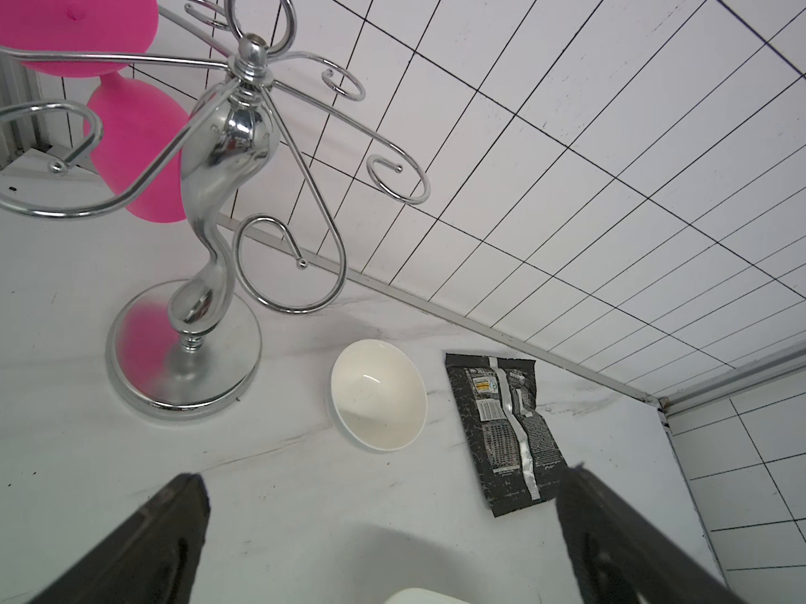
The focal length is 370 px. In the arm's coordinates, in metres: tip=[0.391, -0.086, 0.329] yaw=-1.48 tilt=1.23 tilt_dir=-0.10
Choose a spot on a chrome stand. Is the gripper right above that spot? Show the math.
Chrome stand: pixel (183, 351)
Going straight down, the gripper lands at: (197, 578)
Gap right in the picture ~ -0.068 m
Gap up in the picture ~ 0.178 m
Picture right, in the arm's axes = (cos(yaw), sin(yaw)) = (cos(-1.48), sin(-1.48)) = (0.091, -0.996)
Picture up, in the arm's axes = (-sin(yaw), cos(yaw)) = (0.996, 0.091)
Move = gap right * picture right + gap up * picture up = -0.068 * (0.091, -0.996) + 0.178 * (0.996, 0.091) = (0.171, 0.084) m
Goal = tip + move = (0.391, -0.086) + (0.171, 0.084) = (0.562, -0.002) m
Length of the move = sqrt(0.171**2 + 0.084**2) = 0.191 m
Lined up (within 0.02 m)? 0.191 >= 0.02, so no
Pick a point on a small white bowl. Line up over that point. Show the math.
Small white bowl: pixel (377, 392)
Going straight down, the gripper lands at: (197, 578)
Gap right in the picture ~ 0.160 m
Gap up in the picture ~ 0.177 m
Picture right, in the arm's axes = (cos(yaw), sin(yaw)) = (cos(-1.48), sin(-1.48)) = (0.091, -0.996)
Picture up, in the arm's axes = (-sin(yaw), cos(yaw)) = (0.996, 0.091)
Move = gap right * picture right + gap up * picture up = 0.160 * (0.091, -0.996) + 0.177 * (0.996, 0.091) = (0.191, -0.143) m
Goal = tip + move = (0.391, -0.086) + (0.191, -0.143) = (0.582, -0.229) m
Length of the move = sqrt(0.191**2 + (-0.143)**2) = 0.239 m
Already lined up (within 0.02 m)? 0.239 >= 0.02, so no
